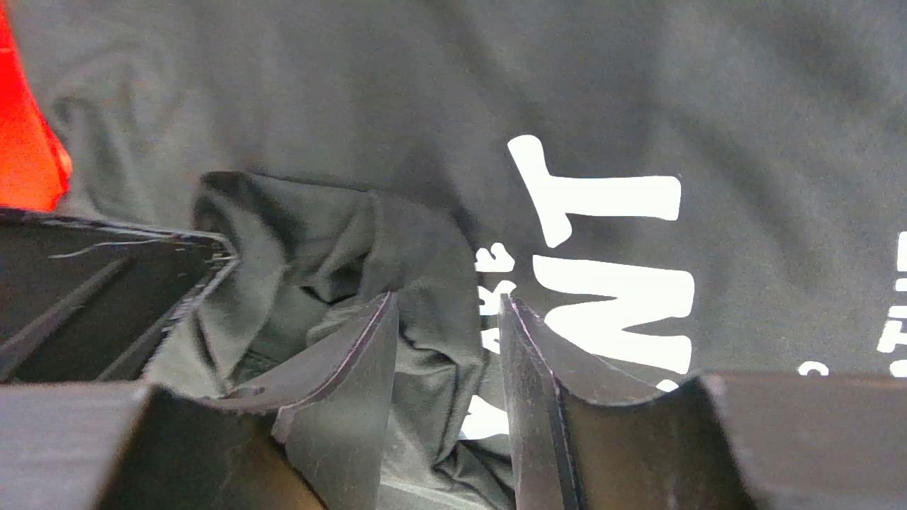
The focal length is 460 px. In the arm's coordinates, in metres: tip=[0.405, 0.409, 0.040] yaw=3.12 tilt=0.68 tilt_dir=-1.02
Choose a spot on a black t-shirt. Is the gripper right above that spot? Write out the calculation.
Black t-shirt: at (621, 160)
Spot straight below the gripper: (461, 291)
Offset right in the image: about 0.049 m
Offset up in the image: about 0.048 m
Image right, in the arm's axes = (cos(yaw), sin(yaw)) = (cos(3.12), sin(3.12)) = (-1.000, 0.022)
Image up, in the arm's axes = (-sin(yaw), cos(yaw)) = (-0.022, -1.000)
Move = offset right * image right + offset up * image up = 0.049 * (-1.000, 0.022) + 0.048 * (-0.022, -1.000) = (-0.050, -0.047) m
Target = tip + move = (0.405, 0.409) + (-0.050, -0.047) = (0.355, 0.362) m
Length of the move = sqrt((-0.050)^2 + (-0.047)^2) = 0.069 m
Lined up (within 0.02 m)? 0.069 >= 0.02, so no
